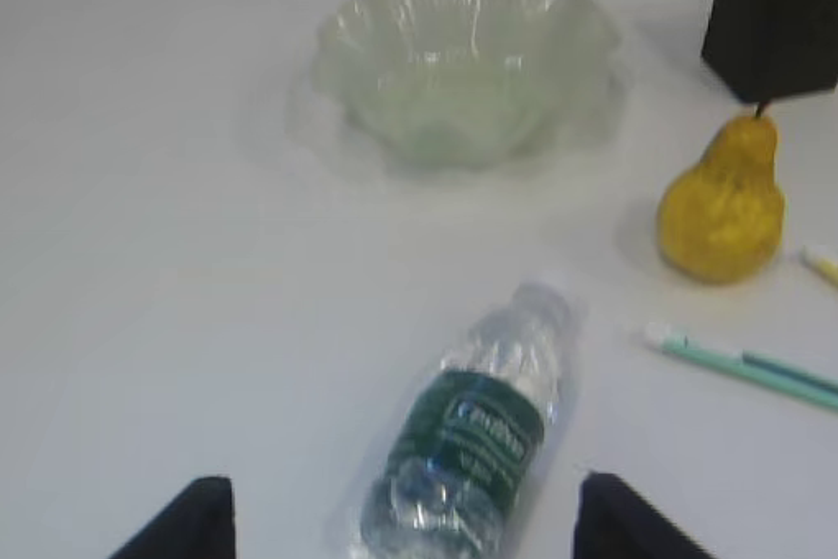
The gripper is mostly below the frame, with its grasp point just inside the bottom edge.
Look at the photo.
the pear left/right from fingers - right by 177 millimeters
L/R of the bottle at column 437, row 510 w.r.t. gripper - right
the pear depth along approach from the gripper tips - 337 millimeters
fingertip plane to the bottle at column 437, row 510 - 183 millimeters
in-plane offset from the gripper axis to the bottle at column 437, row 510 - right by 16 millimeters and down by 121 millimeters
